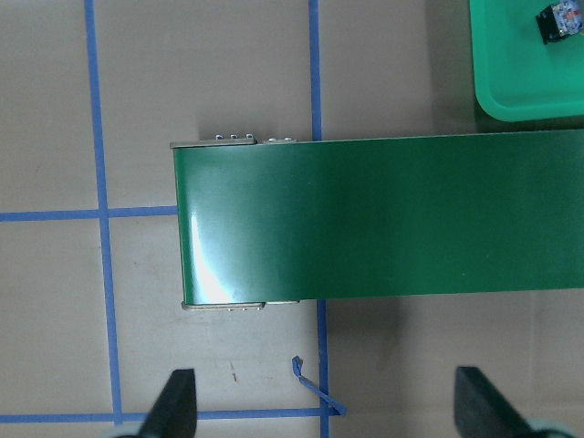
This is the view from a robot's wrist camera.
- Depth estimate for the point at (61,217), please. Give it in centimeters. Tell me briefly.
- The camera is separated from the point at (61,217) by 47.0 cm.
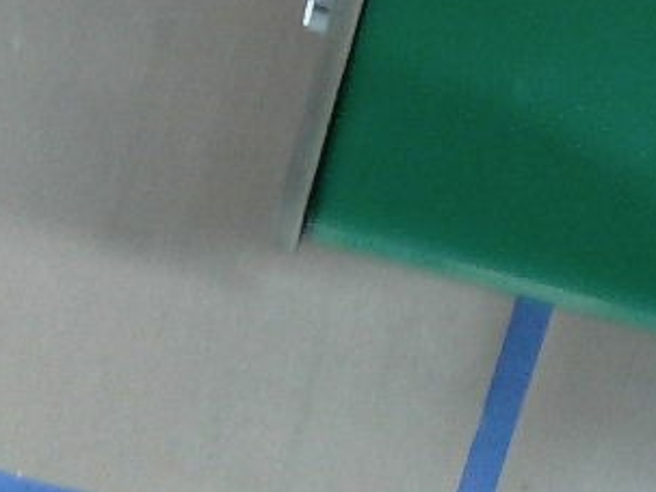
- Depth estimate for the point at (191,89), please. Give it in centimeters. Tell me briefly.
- The camera is separated from the point at (191,89) by 25.6 cm.
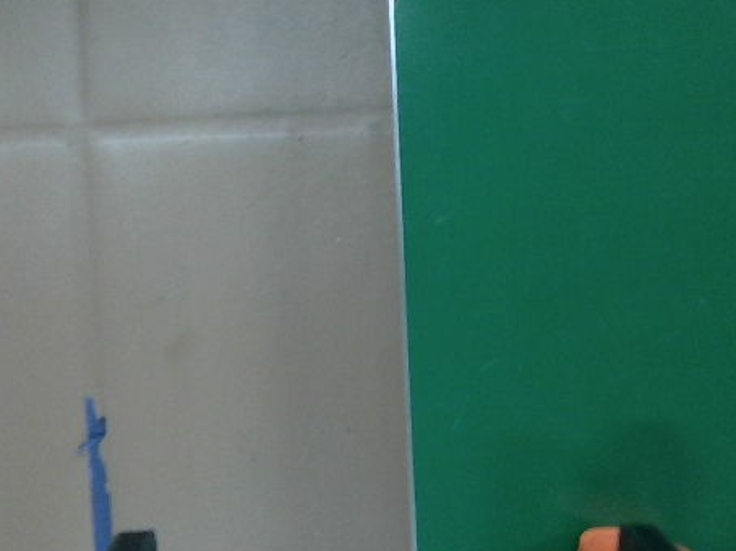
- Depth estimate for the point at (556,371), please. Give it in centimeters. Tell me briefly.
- The camera is separated from the point at (556,371) by 30.2 cm.
